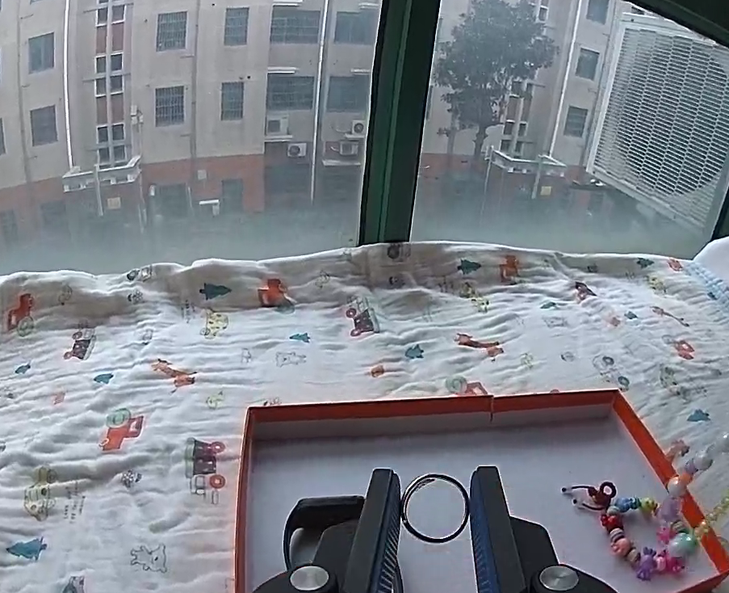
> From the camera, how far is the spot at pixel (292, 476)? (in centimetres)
32.2 centimeters
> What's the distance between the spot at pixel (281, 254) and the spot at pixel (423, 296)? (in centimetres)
16.6 centimeters
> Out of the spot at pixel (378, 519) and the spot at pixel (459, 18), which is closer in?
The spot at pixel (378, 519)
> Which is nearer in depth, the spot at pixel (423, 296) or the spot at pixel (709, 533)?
The spot at pixel (709, 533)
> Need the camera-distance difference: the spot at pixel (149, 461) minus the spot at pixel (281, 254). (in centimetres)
-22.9 centimeters
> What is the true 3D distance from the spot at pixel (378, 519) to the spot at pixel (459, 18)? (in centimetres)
50.3 centimeters
